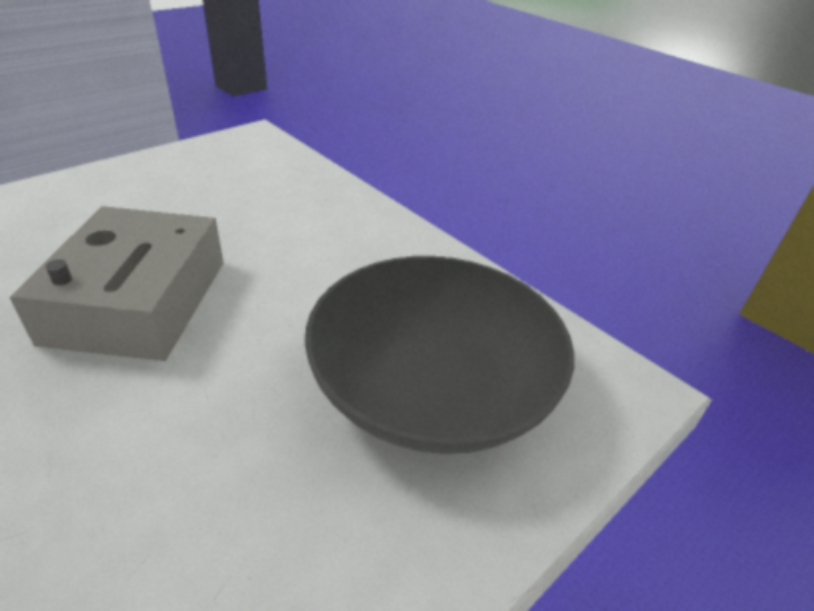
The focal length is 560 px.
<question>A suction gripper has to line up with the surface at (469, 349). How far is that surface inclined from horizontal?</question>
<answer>2 deg</answer>
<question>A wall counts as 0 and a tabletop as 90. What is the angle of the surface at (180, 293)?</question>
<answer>0 deg</answer>
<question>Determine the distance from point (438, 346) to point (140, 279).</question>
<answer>18.2 cm</answer>
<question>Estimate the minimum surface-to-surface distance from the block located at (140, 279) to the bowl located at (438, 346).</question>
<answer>8.6 cm</answer>
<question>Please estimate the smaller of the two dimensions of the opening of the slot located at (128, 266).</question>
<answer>0.9 cm</answer>
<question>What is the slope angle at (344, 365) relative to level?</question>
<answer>36 deg</answer>
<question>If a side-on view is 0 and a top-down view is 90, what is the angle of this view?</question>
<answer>40 deg</answer>
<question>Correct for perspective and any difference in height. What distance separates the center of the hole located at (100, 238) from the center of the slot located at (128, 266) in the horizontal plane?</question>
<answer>4.0 cm</answer>
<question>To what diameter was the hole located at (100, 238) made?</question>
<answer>1.8 cm</answer>
